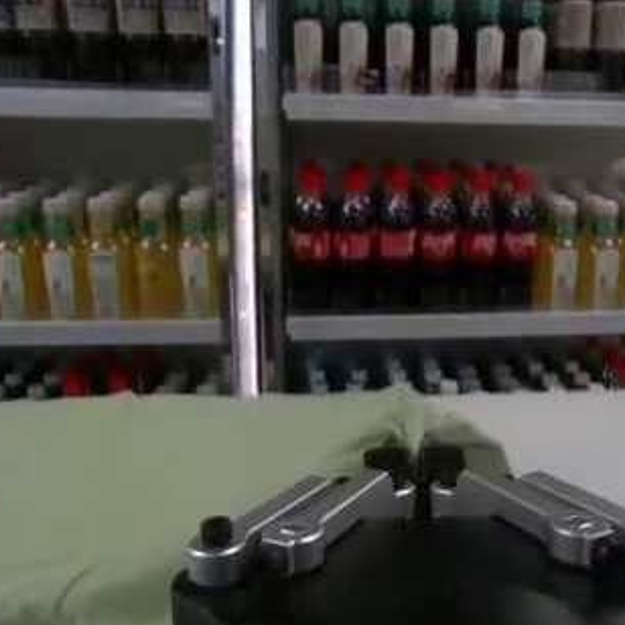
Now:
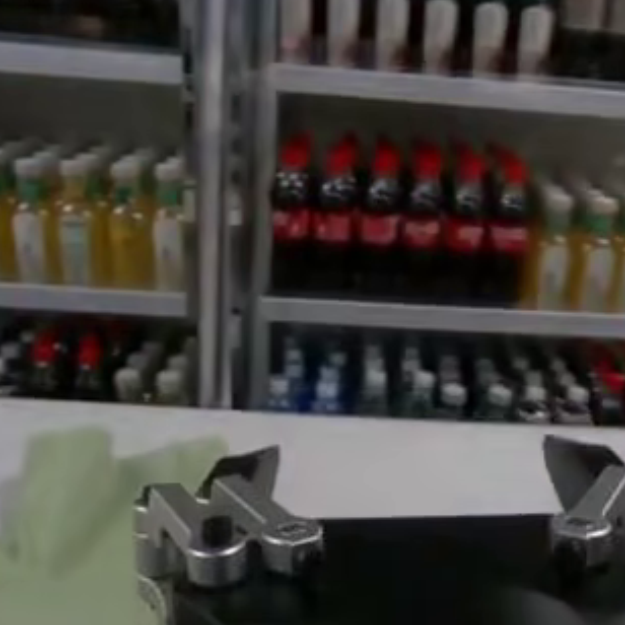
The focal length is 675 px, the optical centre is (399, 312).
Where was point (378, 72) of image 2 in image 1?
[387, 96]
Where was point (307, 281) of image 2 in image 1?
[330, 299]
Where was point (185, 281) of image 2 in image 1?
[213, 306]
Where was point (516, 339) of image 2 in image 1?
[530, 345]
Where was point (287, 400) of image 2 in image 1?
hidden
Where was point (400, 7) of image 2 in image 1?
[406, 35]
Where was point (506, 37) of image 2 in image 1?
[504, 58]
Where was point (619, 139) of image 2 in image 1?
[606, 151]
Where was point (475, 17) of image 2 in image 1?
[476, 41]
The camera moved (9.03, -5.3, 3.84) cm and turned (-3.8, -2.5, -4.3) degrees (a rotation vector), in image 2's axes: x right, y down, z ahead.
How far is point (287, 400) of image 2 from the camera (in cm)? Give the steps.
In image 1: hidden, so can't triangulate
Estimated depth: about 114.4 cm
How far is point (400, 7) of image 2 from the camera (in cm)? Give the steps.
In image 1: (406, 35)
Lens distortion: small
With the camera's turn undone = (406, 35) rotated by (3.8, 2.5, 4.3) degrees = (459, -17)
Disparity in x = 459 - 400 = 59 px
Pixels from centre = 459 - 399 = 60 px
Depth = (focal length * move right - pixels from centre * move ahead) / disparity = (675 * 9.03 - 60 * 3.84) / 59 = (6095.25 - 230.4) / 59 = 5864.85 / 59 = 99.4 cm
